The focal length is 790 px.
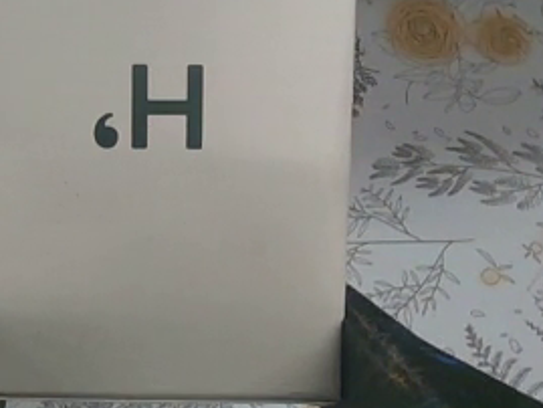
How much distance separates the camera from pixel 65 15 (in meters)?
0.118

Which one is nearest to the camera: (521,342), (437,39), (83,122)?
(83,122)

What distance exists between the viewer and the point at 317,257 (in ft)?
0.413

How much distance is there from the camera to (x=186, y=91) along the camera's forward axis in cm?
12.1

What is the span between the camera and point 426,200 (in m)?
0.390

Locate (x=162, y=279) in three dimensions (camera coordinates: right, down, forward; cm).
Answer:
(-1.7, 1.2, 12.2)

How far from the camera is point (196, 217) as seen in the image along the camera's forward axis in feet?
0.402

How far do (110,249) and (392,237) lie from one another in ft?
0.899

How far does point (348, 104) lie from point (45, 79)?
4.7 cm

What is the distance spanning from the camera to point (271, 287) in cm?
12.5

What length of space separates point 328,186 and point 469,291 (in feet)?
0.899

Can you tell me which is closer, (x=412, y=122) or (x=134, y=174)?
(x=134, y=174)

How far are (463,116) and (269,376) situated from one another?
0.302 meters

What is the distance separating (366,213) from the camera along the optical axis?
0.383 m

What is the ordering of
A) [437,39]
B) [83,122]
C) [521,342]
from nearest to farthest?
[83,122], [521,342], [437,39]

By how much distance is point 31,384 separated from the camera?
121 mm

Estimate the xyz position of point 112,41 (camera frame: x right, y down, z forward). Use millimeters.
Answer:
(-24, -25, 119)

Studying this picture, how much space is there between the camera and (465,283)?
384 millimetres

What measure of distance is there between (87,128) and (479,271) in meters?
0.298

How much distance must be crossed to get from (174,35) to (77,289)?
4.2cm

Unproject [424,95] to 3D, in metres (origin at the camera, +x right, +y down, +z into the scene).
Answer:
(0.075, -0.054, 0.404)

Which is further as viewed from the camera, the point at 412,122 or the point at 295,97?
the point at 412,122

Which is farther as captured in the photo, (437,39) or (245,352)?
(437,39)
